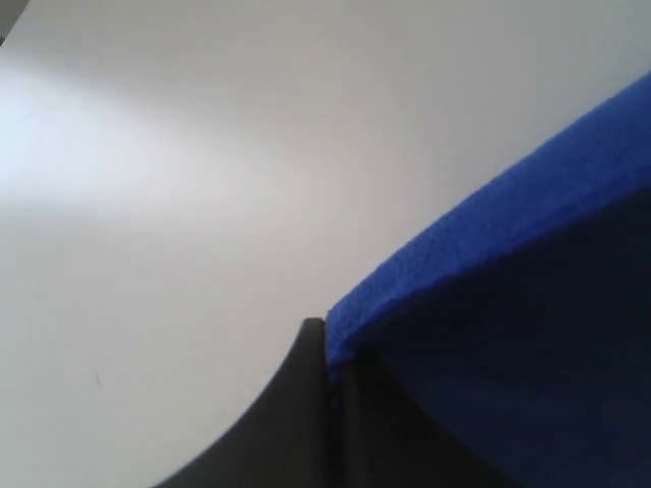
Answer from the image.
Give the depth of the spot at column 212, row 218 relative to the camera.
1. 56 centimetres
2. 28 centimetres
2.
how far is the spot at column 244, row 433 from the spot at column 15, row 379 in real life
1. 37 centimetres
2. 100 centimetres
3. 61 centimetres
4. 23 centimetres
1.
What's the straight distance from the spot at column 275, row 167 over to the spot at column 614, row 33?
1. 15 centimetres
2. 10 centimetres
1.
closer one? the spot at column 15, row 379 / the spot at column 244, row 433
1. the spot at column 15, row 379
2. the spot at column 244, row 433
2.
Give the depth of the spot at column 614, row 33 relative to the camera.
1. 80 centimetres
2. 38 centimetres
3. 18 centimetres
3.
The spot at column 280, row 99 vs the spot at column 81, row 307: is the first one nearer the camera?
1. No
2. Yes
2.
